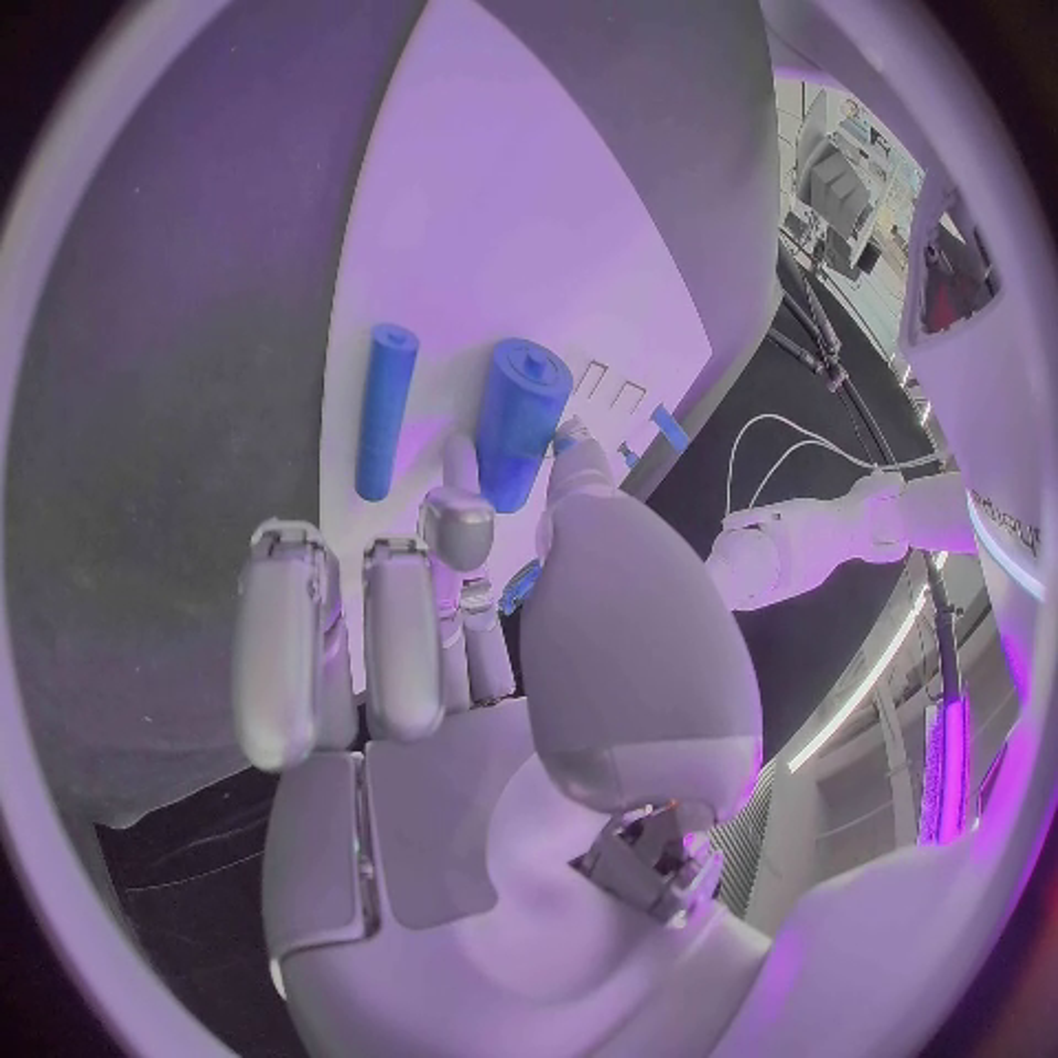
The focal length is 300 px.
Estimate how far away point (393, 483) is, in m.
0.124
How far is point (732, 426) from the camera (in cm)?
60.6
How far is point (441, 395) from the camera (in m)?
0.110
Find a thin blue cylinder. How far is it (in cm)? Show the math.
Pixel: (386, 406)
Endpoints: (373, 502), (396, 327)
Span in the image = √((396 - 373)² + (502 - 327)²) = 177 px
Real span ≈ 4.9 cm
Depth = focal length × real span / span in the image = 300 × 4.9 / 177 = 8.3 cm
